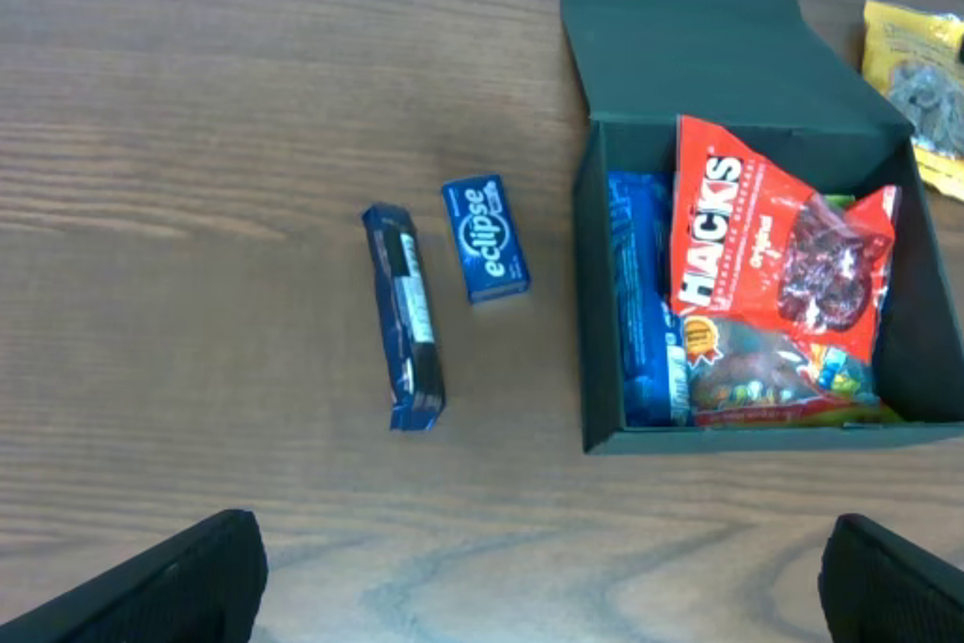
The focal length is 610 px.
> Does the width of the blue packet @ 406,326 exceed 40 mm? (Y/N)
N.
> For this image, determine the depth of the blue packet @ 406,326.
349 mm.
> What's the z-distance of the gummy packet @ 778,260 from the camera?
347 mm.
> how far is it the gummy packet @ 778,260 to the blue packet @ 406,326
215 mm.
> What is the real-world size of the blue packet @ 406,326 at its longest?
139 mm.
